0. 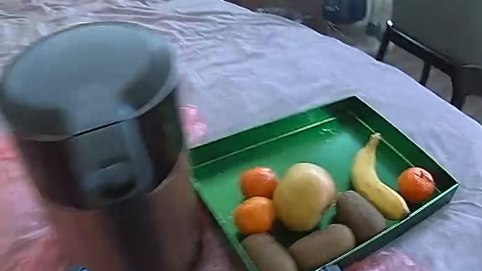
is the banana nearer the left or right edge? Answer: Right
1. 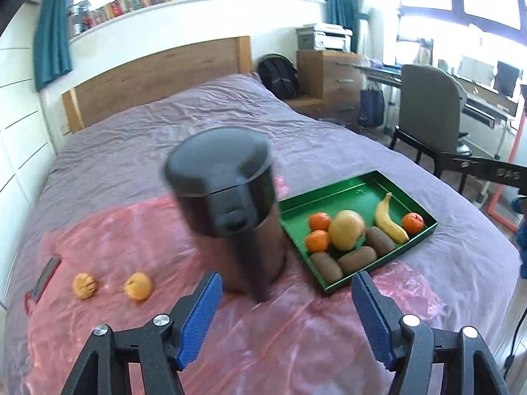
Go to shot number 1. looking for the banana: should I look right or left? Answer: Right
